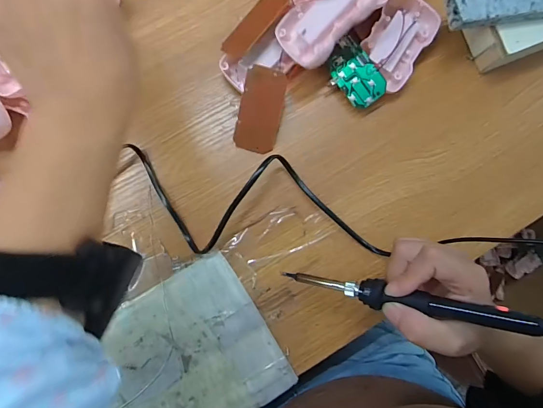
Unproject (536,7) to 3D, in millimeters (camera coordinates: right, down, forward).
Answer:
(229, -170, 296)

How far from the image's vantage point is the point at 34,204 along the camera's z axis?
0.591 ft

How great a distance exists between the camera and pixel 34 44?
8.01 inches

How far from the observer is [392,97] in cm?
34.7

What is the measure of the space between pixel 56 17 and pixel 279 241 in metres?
0.228

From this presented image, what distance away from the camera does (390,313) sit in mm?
254

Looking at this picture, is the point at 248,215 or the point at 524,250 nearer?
the point at 248,215

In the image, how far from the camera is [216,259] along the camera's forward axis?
33.0 cm

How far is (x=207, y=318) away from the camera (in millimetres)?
324

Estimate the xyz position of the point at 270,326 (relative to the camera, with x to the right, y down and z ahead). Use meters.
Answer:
(0.000, 0.112, 0.331)

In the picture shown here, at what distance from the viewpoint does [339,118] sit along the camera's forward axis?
0.347 m

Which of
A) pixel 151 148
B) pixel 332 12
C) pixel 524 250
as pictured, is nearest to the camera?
pixel 332 12

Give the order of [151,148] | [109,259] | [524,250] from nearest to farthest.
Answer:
[109,259] → [151,148] → [524,250]

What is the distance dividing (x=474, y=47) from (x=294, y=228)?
254 mm

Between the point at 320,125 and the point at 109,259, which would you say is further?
the point at 320,125

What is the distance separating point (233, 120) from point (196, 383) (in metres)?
0.239

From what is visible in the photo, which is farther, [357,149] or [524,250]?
[524,250]

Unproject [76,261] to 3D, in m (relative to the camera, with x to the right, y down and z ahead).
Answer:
(-0.098, 0.029, 0.189)

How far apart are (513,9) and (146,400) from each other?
46.4 cm

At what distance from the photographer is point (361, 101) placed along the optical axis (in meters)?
0.333

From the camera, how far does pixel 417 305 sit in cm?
25.0

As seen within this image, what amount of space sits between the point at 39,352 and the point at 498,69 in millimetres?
427

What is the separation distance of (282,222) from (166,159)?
122 millimetres
